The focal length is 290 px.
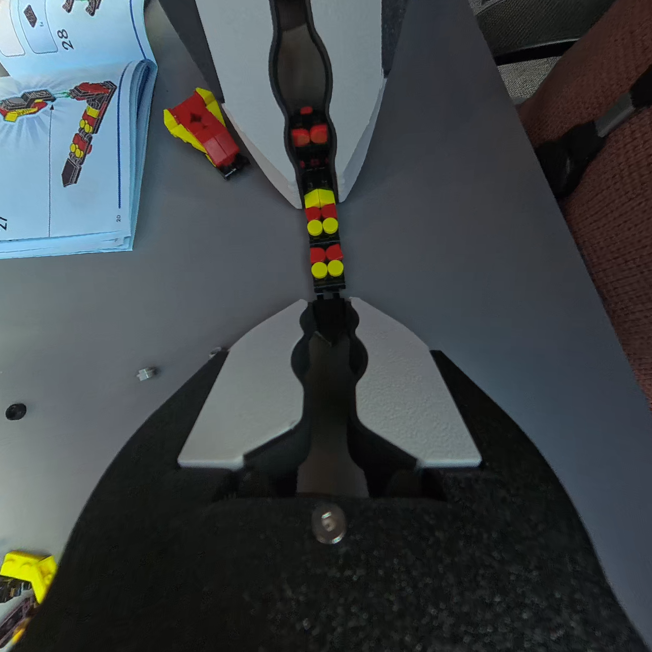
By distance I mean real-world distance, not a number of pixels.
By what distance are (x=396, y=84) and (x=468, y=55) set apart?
4.9cm

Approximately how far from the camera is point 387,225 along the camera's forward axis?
0.520 ft

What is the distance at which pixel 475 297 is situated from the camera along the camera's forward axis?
0.146 m

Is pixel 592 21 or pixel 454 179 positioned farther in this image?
pixel 592 21

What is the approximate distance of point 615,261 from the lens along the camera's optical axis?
13.2 cm

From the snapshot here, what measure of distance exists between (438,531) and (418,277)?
0.399ft

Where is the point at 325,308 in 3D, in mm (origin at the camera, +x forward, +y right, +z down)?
(143, 0, -9)

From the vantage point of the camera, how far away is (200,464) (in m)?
0.063

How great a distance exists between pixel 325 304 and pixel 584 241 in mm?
136

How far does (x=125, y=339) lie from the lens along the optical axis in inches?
6.13

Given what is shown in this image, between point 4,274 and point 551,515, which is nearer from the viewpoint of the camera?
point 551,515

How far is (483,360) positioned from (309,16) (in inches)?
6.22

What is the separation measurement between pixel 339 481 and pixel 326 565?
0.094 metres

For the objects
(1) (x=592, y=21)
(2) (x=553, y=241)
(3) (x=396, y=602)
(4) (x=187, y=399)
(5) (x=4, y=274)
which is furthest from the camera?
(1) (x=592, y=21)

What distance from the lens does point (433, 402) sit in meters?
0.076

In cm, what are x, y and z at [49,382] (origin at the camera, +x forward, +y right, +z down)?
(15.4, -14.2, 2.9)

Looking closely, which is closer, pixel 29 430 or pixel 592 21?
pixel 29 430

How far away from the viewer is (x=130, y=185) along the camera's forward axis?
0.165 metres

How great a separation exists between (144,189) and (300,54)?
13.5 cm

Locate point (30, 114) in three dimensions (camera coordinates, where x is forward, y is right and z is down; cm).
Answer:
(17.2, -17.2, -12.4)

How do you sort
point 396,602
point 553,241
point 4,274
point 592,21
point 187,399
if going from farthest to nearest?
point 592,21, point 4,274, point 553,241, point 187,399, point 396,602

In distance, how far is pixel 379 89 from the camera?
12.2cm

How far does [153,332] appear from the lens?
155mm
